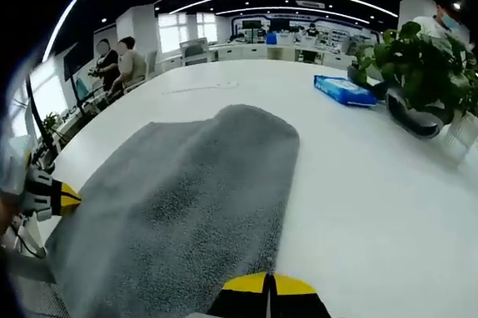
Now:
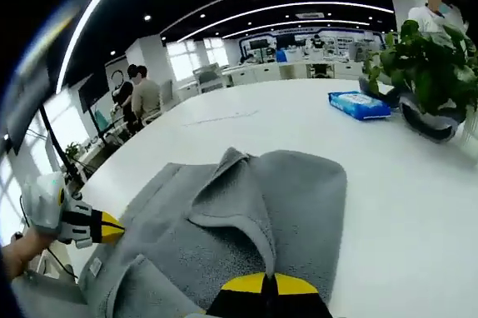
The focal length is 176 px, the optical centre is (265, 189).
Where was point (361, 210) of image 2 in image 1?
[338, 187]
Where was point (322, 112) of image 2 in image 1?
[306, 93]
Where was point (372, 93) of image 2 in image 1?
[359, 82]
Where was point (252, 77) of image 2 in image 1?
[239, 55]
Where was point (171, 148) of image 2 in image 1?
[147, 115]
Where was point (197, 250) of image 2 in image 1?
[161, 215]
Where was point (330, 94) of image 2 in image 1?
[316, 76]
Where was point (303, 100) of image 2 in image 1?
[287, 79]
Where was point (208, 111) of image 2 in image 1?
[189, 81]
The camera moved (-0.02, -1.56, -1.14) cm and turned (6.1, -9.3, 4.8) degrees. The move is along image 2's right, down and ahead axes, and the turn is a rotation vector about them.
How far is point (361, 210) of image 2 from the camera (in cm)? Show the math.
In image 1: (338, 187)
Lens distortion: too large to triangulate
Estimated depth ≈ 18.4 cm
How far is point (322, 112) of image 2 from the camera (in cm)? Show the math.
In image 1: (306, 93)
Lens distortion: too large to triangulate
Estimated depth ≈ 41.1 cm
